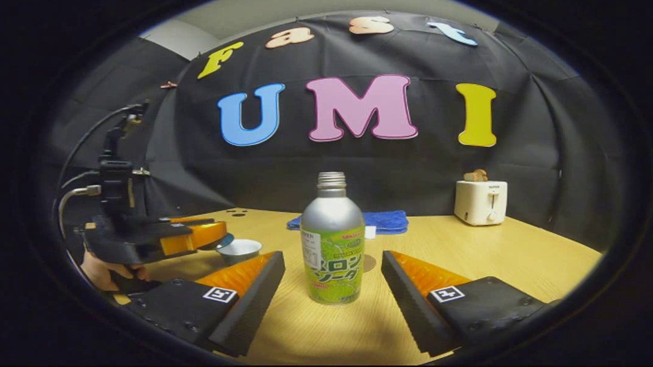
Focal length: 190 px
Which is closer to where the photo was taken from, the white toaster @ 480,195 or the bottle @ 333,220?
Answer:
The bottle.
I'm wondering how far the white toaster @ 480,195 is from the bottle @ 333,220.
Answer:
Straight line: 47.5 centimeters.
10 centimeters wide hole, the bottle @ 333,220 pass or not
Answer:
yes
